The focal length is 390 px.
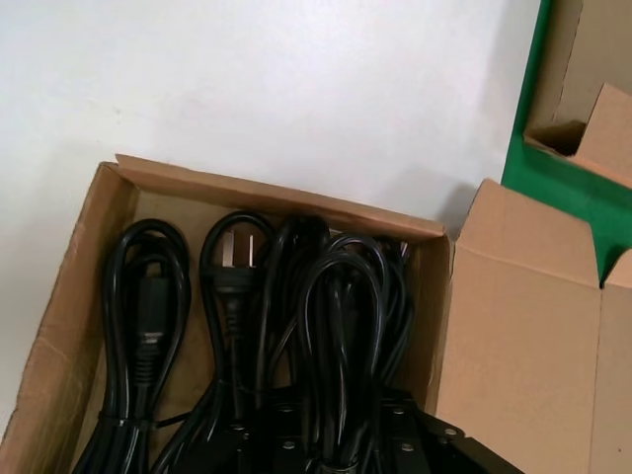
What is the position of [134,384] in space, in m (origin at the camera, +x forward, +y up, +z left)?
(0.199, -0.075, 0.095)

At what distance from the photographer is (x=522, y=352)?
10.02 inches

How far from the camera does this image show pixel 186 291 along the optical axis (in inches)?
8.15

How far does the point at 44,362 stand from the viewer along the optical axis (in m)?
0.171

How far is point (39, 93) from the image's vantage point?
21.0cm

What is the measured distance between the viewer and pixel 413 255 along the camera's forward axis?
0.243 m

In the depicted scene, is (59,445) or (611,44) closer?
(59,445)

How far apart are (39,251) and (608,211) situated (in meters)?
0.405

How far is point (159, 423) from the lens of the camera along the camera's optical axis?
8.32 inches

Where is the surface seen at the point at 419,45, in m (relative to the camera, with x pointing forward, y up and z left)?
(0.272, 0.137, -0.072)

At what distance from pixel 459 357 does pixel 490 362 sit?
0.031 meters

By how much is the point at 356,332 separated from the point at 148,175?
0.123 m

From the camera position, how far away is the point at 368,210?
203 millimetres

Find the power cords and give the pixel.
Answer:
(297,337)

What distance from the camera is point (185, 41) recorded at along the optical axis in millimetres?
231

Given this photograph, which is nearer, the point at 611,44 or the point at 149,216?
the point at 149,216

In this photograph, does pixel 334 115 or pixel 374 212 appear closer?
pixel 374 212

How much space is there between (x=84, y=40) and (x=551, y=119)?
301 millimetres
